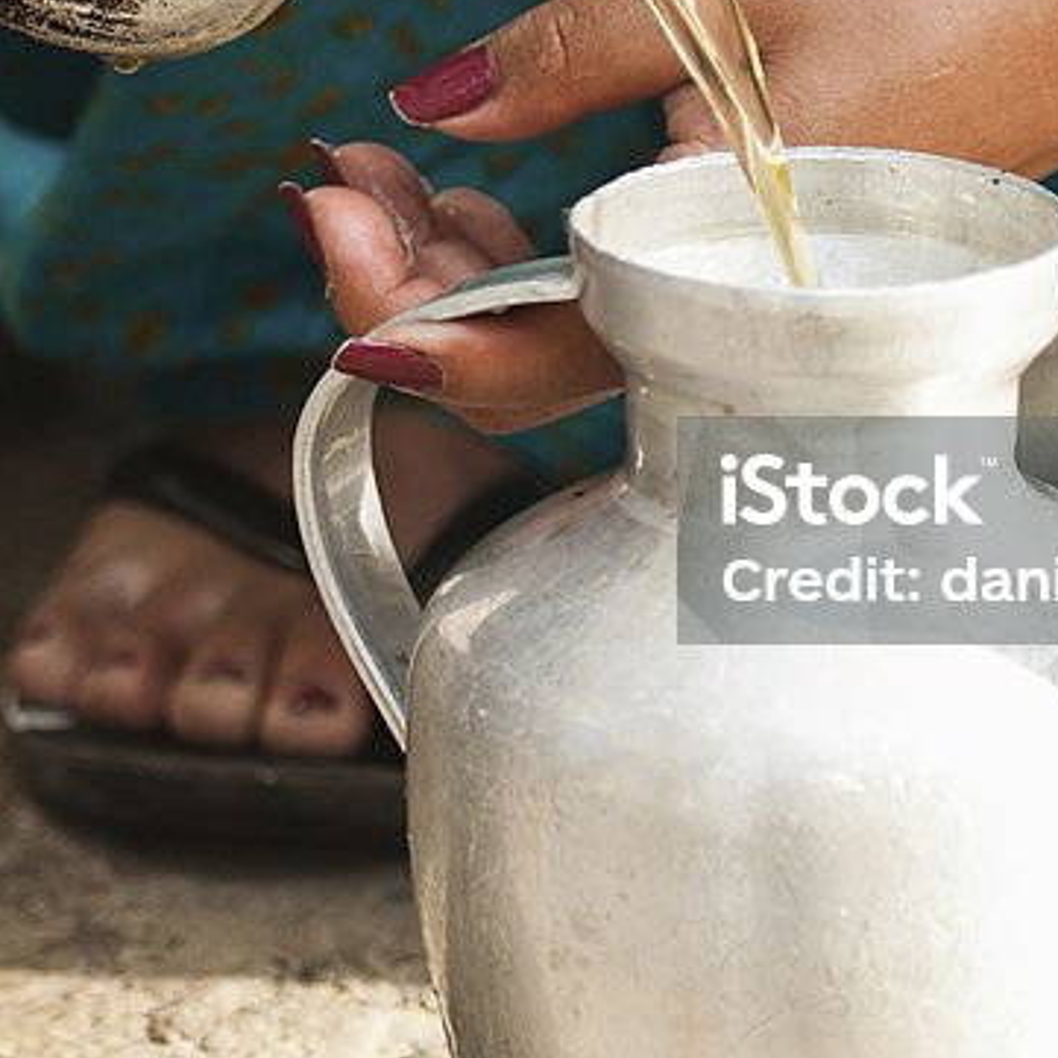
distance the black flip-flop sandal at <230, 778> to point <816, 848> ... 269 mm
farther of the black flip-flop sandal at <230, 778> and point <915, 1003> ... the black flip-flop sandal at <230, 778>
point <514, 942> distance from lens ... 962 mm
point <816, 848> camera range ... 936 mm
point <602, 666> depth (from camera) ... 955 mm
